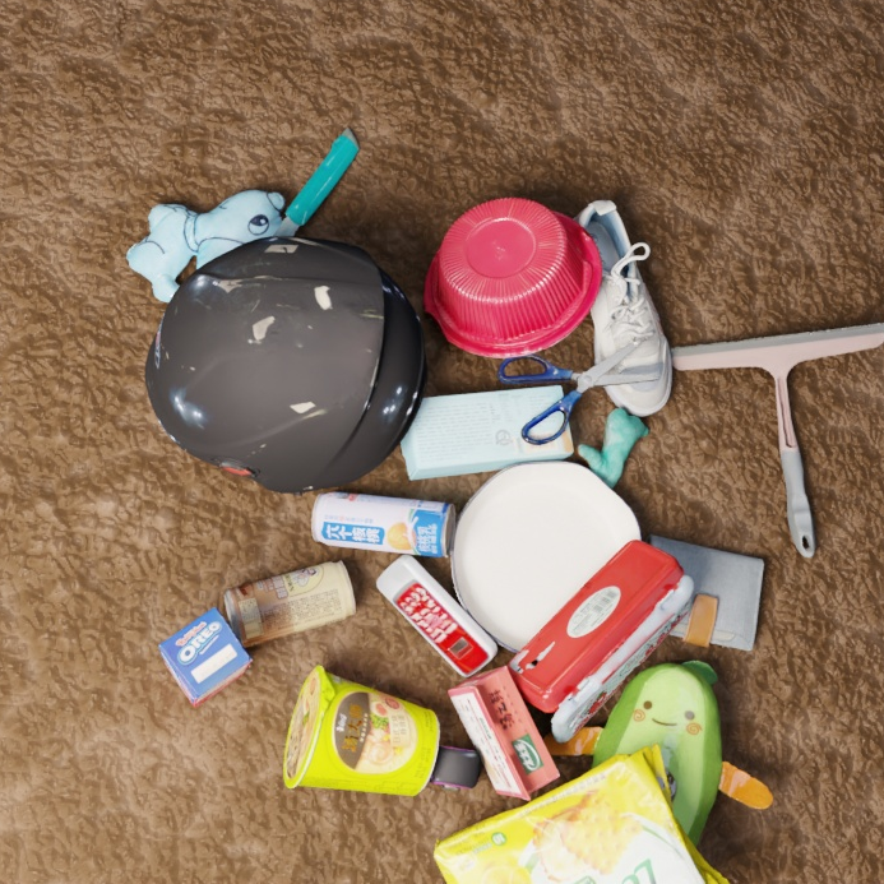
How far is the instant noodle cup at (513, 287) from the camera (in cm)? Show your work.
Edge pixels: (425, 278), (601, 277)
Actual size parallel to the image plane ≈ 18.4 cm
Apparent size = √((601 − 425)² + (278 − 277)²) = 176 px
Focal length ≈ 1170 px
Depth = focal length × actual size ÷ apparent size = 1170 × 18.4 ÷ 176 = 122.3 cm
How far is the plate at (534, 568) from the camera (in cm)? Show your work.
Edge pixels: (461, 604), (599, 478)
Actual size parallel to the image plane ≈ 19.2 cm
Apparent size = √((599 − 461)² + (604 − 478)²) = 187 px
Depth = focal length × actual size ÷ apparent size = 1170 × 19.2 ÷ 187 = 120.1 cm
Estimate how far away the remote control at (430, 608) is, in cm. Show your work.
Edge pixels: (387, 566), (484, 668)
Actual size parallel to the image plane ≈ 13.9 cm
Apparent size = √((484 − 387)² + (668 − 566)²) = 141 px
Depth = focal length × actual size ÷ apparent size = 1170 × 13.9 ÷ 141 = 115.3 cm
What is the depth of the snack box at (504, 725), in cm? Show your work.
Edge pixels: (469, 678), (529, 799)
Actual size parallel to the image plane ≈ 12.8 cm
Apparent size = √((529 − 469)² + (799 − 678)²) = 135 px
Depth = focal length × actual size ÷ apparent size = 1170 × 12.8 ÷ 135 = 110.9 cm
